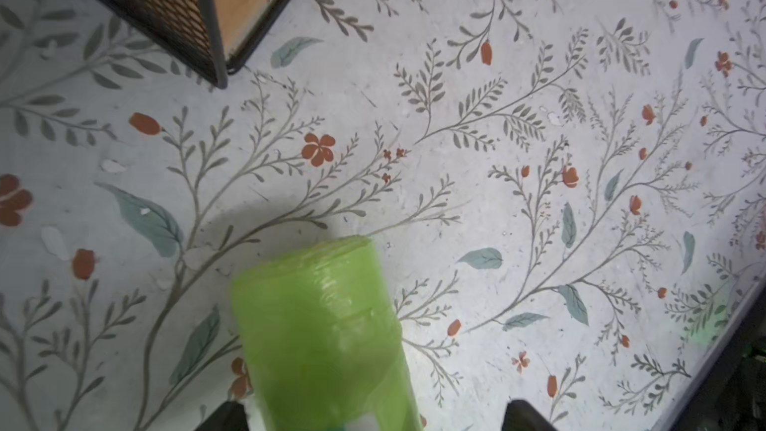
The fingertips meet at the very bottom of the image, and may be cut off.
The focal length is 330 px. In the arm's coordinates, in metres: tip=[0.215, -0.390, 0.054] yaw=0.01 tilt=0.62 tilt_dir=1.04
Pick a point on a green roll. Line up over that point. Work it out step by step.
Green roll: pixel (322, 347)
Going straight down, the gripper lands at: (381, 415)
Error right in the image ≈ -0.018 m
Error up in the image ≈ 0.020 m
Image right, in the arm's axes = (cos(yaw), sin(yaw)) = (cos(0.01), sin(0.01)) = (1.000, 0.010)
Image up, in the arm's axes = (-sin(yaw), cos(yaw)) = (-0.010, 1.000)
Move = error right × image right + error up × image up = -0.018 × (1.000, 0.010) + 0.020 × (-0.010, 1.000) = (-0.018, 0.020) m
Target = tip + move = (0.215, -0.390) + (-0.018, 0.020) = (0.197, -0.370) m
Length of the move = √((-0.018)² + 0.020²) = 0.027 m
Lined up before the move (within 0.02 m)? 0.027 ≥ 0.02, so no
